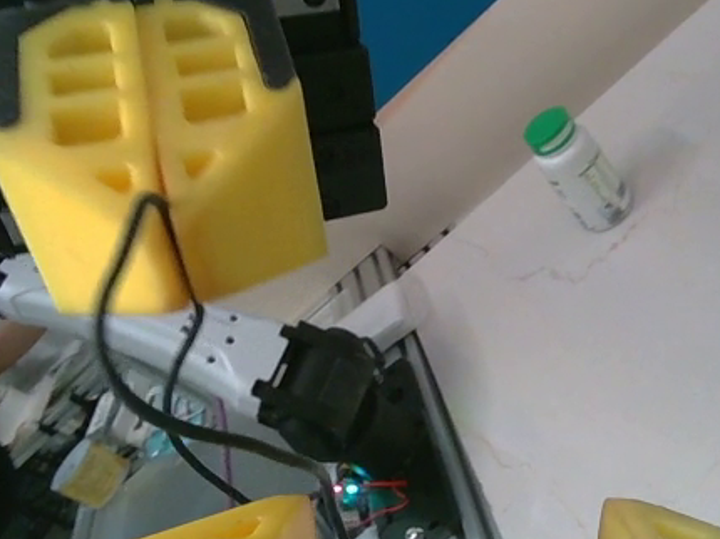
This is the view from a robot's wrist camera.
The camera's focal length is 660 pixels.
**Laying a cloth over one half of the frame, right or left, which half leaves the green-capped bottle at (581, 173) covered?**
Right

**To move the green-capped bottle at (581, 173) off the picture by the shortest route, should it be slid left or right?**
Right

